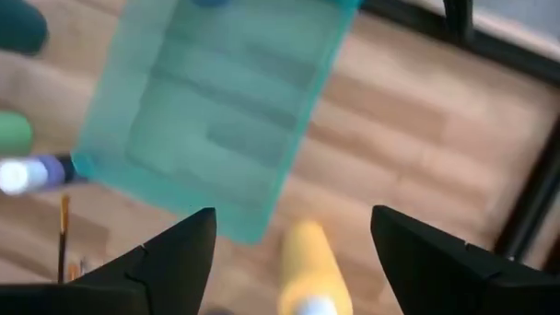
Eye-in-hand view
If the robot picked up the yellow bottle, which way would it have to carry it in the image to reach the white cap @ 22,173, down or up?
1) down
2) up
2
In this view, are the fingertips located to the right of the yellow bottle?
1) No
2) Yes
1
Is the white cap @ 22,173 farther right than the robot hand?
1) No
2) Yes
1
